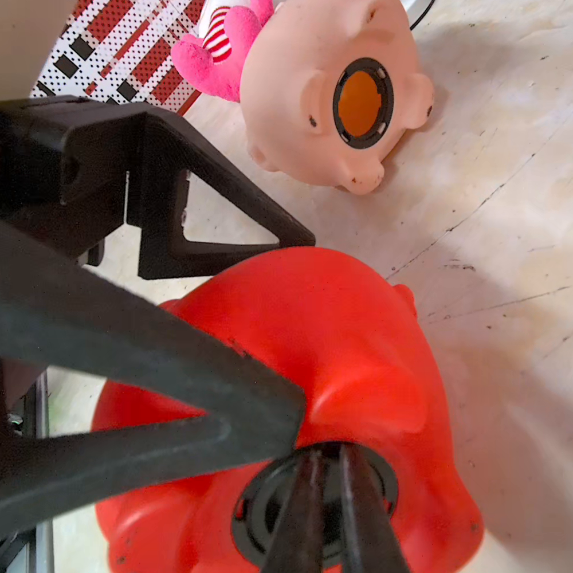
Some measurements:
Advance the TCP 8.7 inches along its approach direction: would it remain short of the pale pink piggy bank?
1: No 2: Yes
1: No
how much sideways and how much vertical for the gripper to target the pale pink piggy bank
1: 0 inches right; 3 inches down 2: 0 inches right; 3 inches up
2: 0 inches right; 3 inches up
